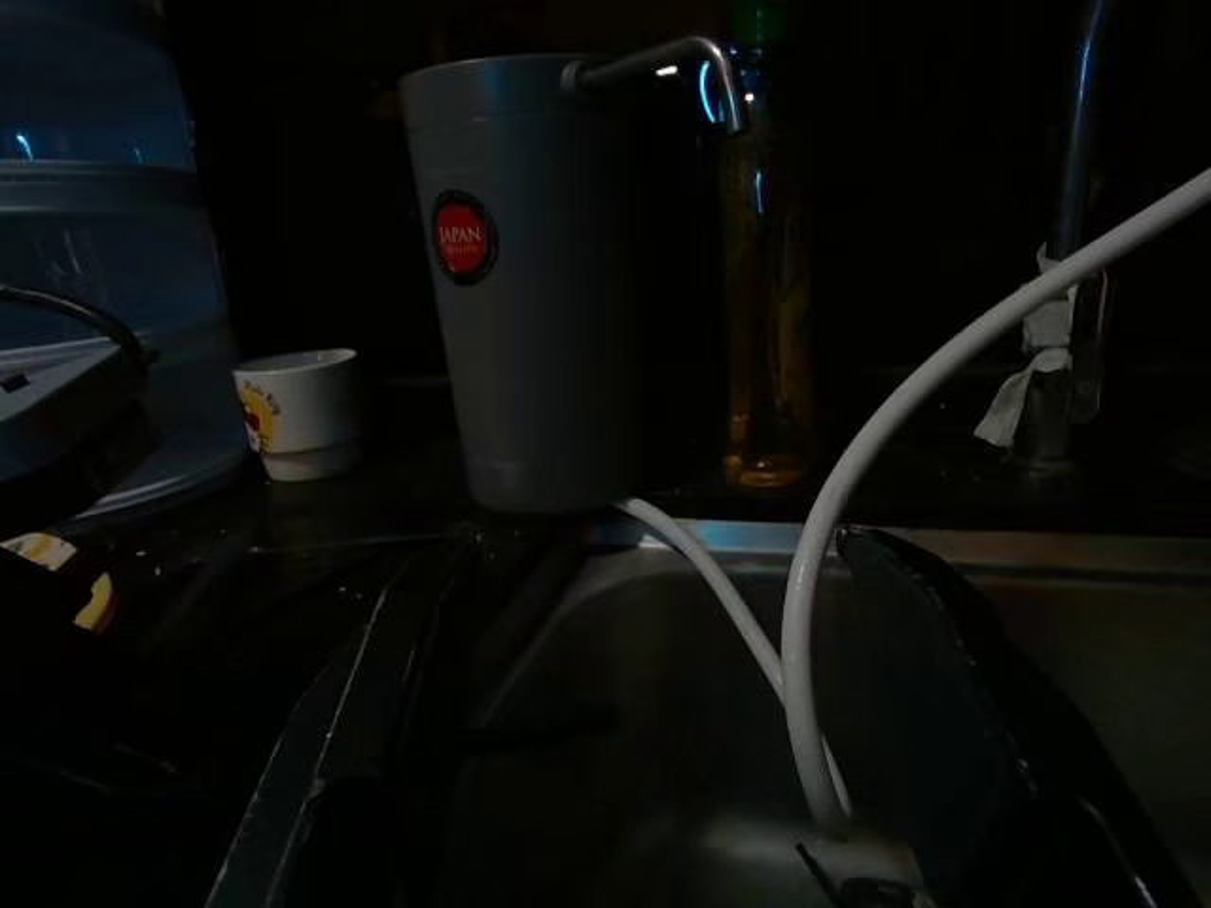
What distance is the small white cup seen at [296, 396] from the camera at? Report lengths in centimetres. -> ~52.0 centimetres
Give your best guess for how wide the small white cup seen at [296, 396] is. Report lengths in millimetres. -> ~75 millimetres
